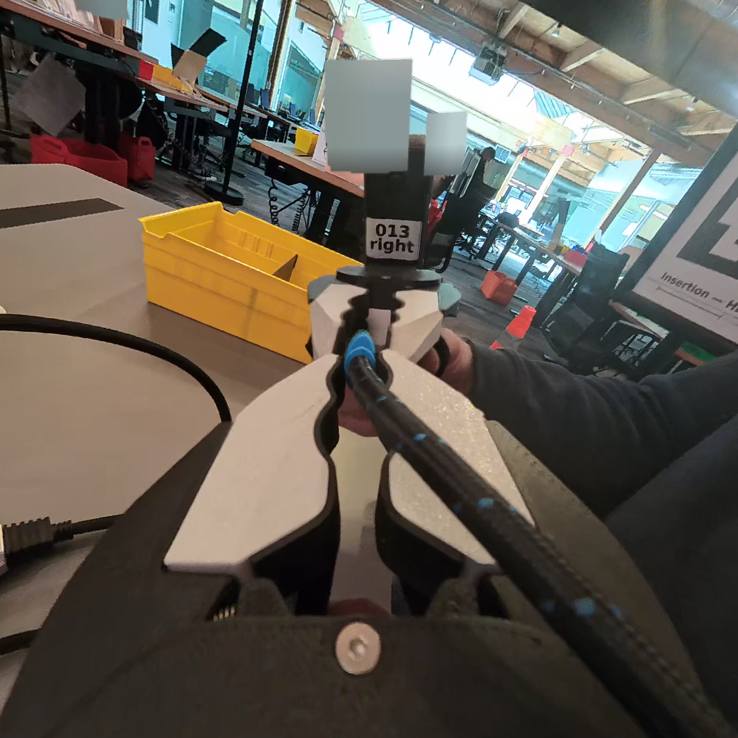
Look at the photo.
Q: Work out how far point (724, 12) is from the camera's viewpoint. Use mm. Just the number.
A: 2952
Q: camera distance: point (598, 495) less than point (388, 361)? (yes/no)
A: no
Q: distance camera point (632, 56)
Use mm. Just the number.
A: 3537
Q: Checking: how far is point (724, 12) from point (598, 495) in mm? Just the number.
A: 4441
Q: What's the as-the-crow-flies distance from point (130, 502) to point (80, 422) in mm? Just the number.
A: 90
